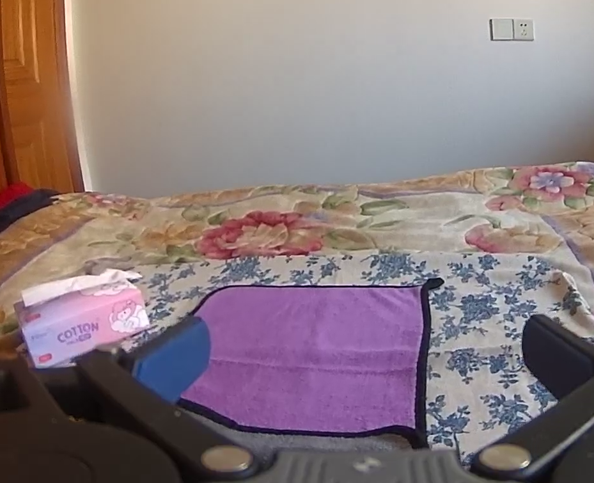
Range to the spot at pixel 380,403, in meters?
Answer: about 0.376 meters
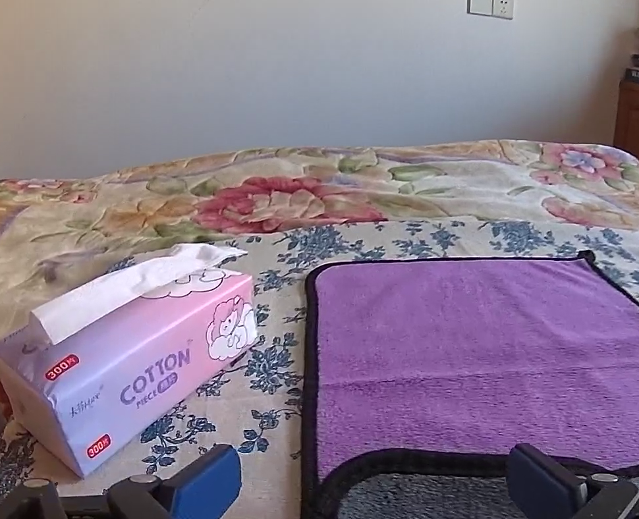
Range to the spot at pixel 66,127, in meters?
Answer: about 1.562 meters
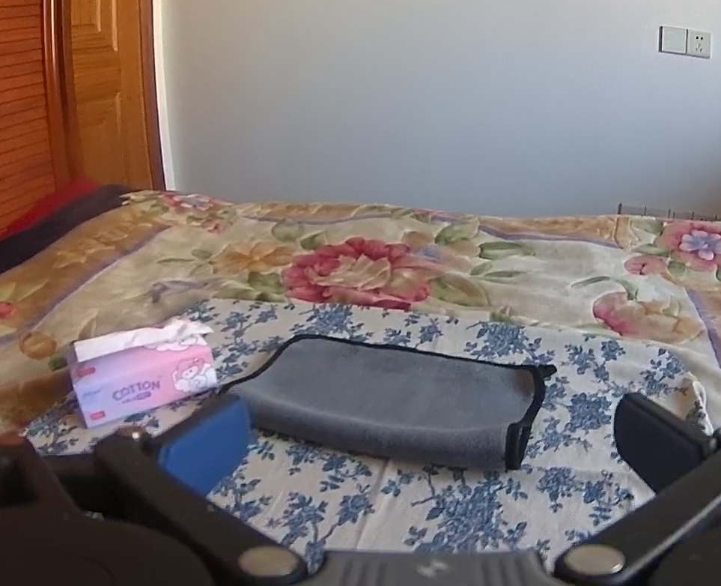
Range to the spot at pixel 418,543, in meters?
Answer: about 0.384 meters
